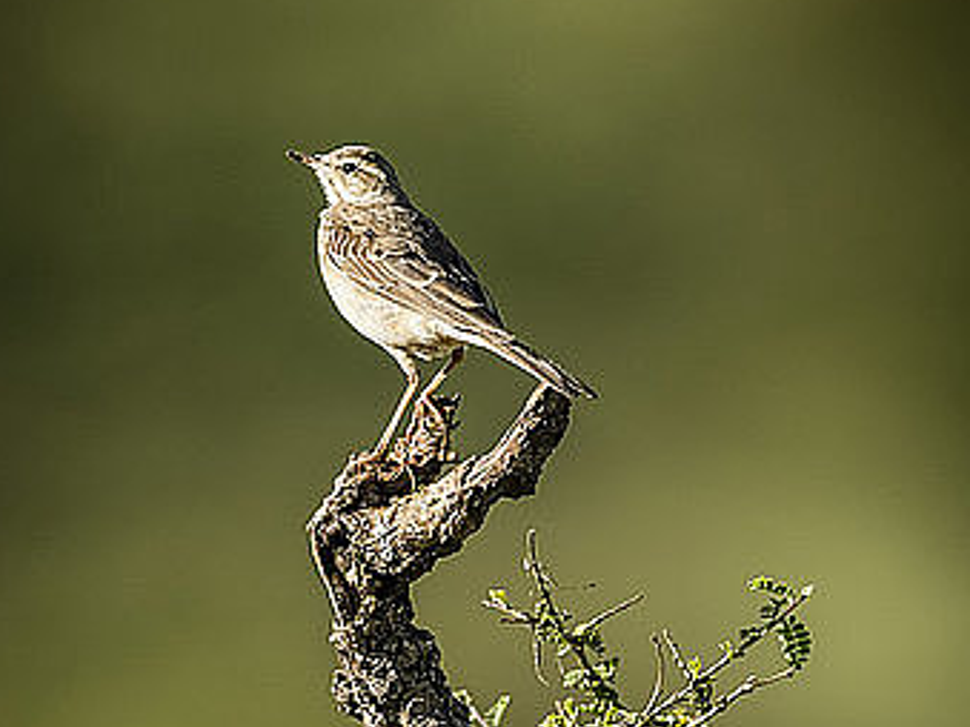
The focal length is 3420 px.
<question>0.39ft wide hole, the bird at 407,279 pass or not
Format: JSON</question>
<answer>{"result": true}</answer>
